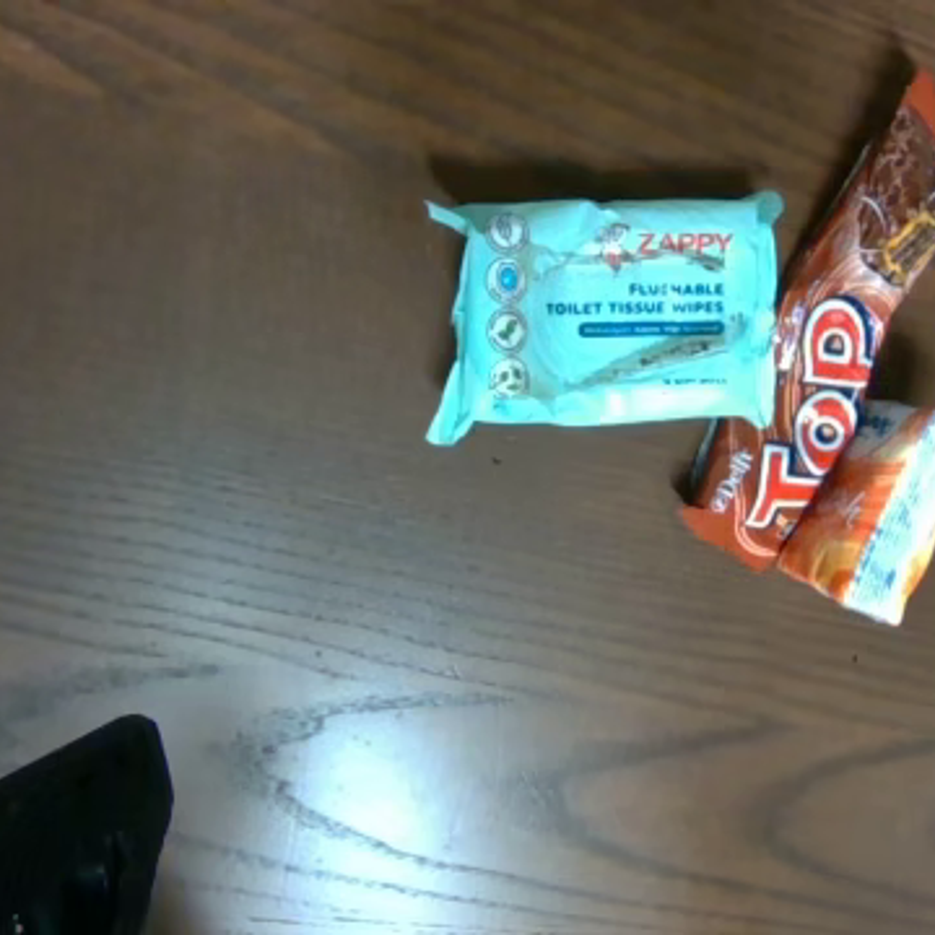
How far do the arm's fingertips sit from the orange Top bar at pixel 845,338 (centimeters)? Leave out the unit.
23.9
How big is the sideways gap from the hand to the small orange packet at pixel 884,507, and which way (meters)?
right by 0.109
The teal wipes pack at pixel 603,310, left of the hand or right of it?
right
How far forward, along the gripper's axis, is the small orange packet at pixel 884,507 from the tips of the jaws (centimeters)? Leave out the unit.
18.2
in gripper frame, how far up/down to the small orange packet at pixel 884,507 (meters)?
down by 0.066
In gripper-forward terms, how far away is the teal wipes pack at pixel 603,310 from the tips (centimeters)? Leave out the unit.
19.9
